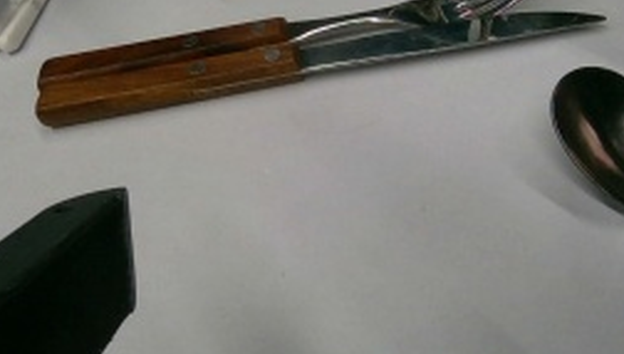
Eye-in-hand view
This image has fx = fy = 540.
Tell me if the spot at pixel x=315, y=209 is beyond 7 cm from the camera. yes
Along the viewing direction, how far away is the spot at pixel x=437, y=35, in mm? 190
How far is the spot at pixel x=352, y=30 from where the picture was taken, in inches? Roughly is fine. 8
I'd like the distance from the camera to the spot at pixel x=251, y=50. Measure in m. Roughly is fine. 0.20
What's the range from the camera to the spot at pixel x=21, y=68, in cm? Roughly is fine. 23
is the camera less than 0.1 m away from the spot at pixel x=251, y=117 no
